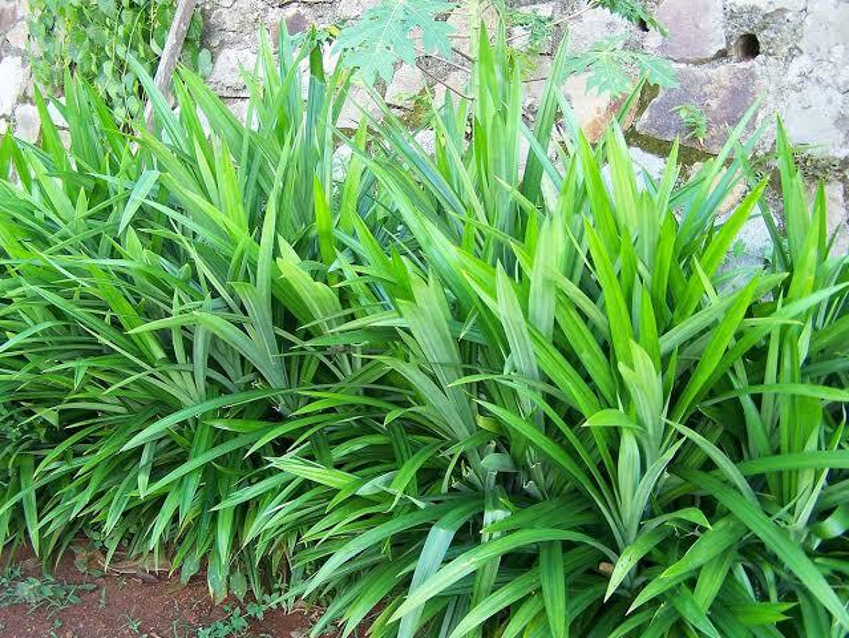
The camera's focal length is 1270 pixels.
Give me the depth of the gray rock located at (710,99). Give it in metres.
2.75 m.
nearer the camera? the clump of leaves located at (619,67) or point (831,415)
Point (831,415).
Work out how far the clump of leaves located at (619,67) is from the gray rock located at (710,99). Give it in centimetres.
40 cm.
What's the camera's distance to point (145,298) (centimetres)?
213 cm.
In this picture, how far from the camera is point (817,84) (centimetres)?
264 cm.
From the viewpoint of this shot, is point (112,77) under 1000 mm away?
No.
